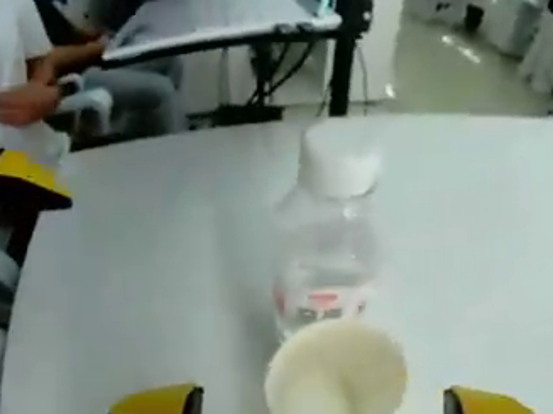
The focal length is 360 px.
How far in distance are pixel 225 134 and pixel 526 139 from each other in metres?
0.47

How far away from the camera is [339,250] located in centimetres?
15.6

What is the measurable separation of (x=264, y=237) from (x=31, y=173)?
22.3 cm

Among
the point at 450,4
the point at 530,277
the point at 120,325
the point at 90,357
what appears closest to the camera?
the point at 90,357

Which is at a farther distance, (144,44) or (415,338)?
(144,44)

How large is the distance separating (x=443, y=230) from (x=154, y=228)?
29.2cm

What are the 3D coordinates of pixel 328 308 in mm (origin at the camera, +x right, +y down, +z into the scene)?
(26, 52, 175)

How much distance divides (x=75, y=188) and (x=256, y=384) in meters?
0.32

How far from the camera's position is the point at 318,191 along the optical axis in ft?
0.46

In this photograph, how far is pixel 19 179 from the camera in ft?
0.46

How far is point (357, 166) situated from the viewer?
0.13 meters

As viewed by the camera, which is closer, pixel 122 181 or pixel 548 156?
pixel 122 181

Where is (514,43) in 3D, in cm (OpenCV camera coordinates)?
(227.5, -165.6, 265.8)

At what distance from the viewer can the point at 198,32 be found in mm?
351

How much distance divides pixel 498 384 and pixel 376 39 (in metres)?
1.78

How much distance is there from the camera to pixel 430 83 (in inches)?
89.21

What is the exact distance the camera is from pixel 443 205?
364 mm

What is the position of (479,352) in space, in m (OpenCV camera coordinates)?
(0.164, 0.119, 0.241)

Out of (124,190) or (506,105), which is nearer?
(124,190)

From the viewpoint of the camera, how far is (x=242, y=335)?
263 mm

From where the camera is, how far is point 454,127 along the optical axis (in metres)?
0.48

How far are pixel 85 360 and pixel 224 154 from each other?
0.28 metres

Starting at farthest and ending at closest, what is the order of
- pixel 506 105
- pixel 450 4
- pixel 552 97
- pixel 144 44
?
pixel 450 4, pixel 552 97, pixel 506 105, pixel 144 44
